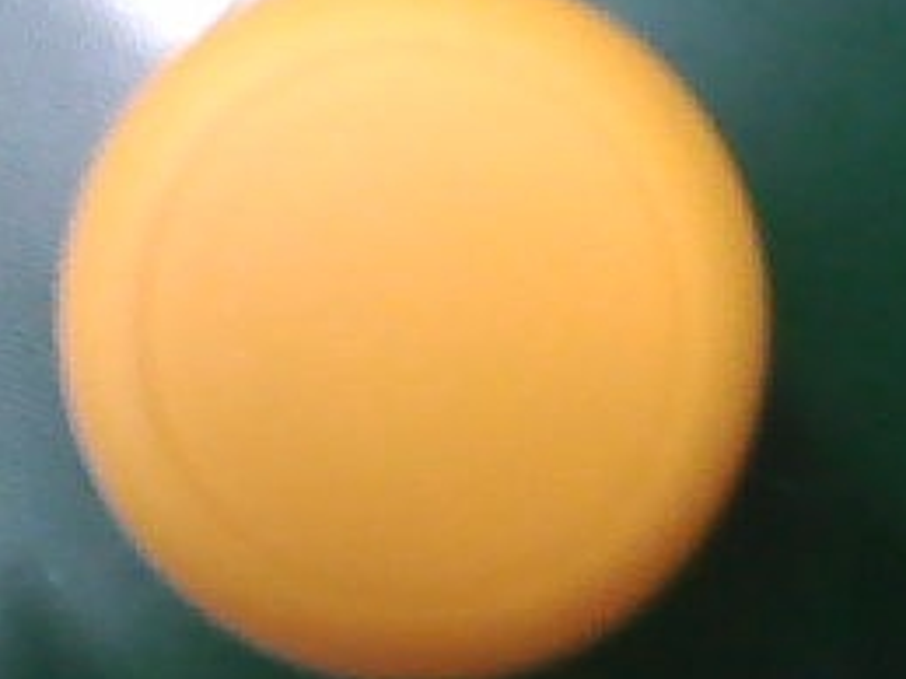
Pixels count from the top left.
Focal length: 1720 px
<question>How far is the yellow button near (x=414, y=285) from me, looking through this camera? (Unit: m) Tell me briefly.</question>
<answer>Estimated at 0.109m.</answer>
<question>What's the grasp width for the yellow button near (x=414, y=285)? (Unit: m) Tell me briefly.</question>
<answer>About 0.047m, judging by the image.</answer>
